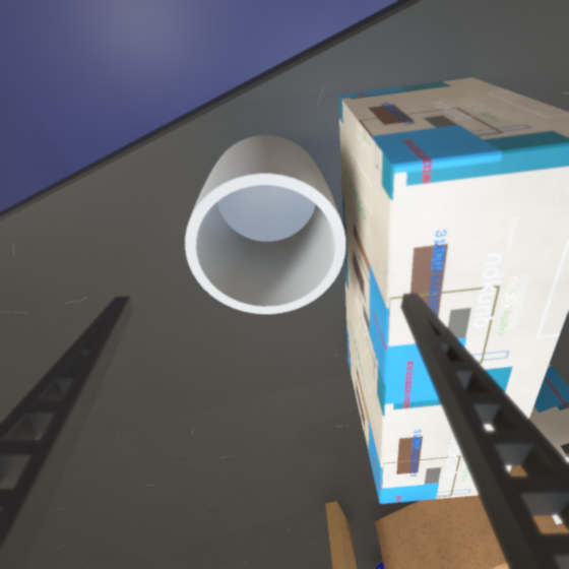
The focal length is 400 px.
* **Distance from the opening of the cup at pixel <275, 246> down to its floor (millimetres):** 67
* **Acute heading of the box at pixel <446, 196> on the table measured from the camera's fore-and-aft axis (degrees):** 4
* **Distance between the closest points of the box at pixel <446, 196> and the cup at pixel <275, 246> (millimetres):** 9
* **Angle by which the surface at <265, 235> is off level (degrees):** 0
